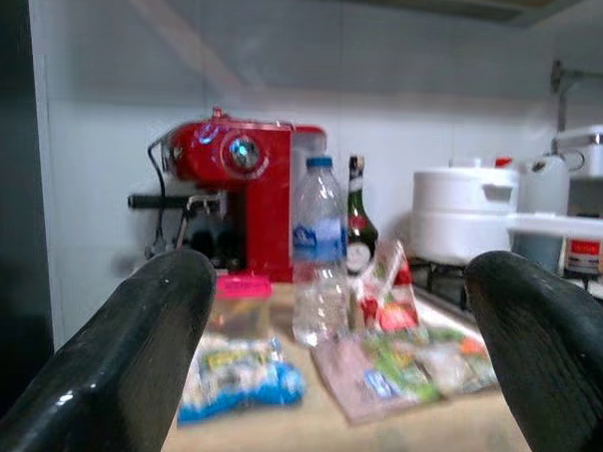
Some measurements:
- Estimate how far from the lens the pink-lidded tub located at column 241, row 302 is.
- Around 17.3 inches.
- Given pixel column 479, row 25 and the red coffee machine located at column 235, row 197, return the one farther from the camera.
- Pixel column 479, row 25.
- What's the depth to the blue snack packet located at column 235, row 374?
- Around 13.2 inches.
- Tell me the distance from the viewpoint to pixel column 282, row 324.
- Around 19.4 inches.
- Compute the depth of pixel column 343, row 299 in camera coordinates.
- Around 18.0 inches.
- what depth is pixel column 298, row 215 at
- Around 17.5 inches.
